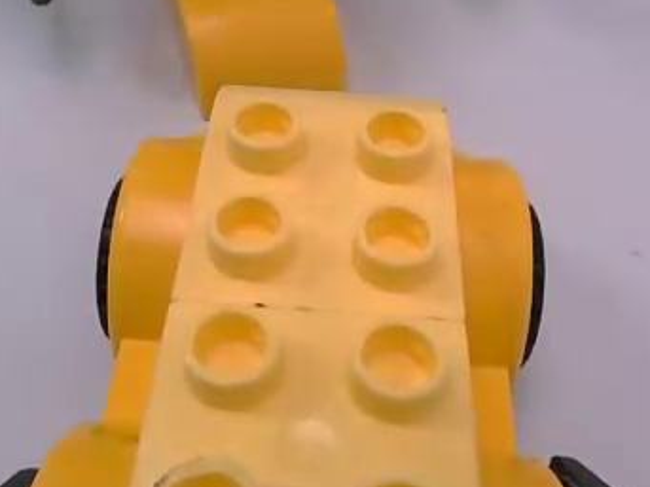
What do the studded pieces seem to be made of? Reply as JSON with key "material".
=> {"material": "plastic"}
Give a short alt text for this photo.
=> Close-up of yellow and orange toy pieces
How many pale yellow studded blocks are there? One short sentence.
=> There are two pale yellow studded blocks.
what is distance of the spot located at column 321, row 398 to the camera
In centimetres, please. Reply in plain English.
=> Roughly 7.1 centimetres.
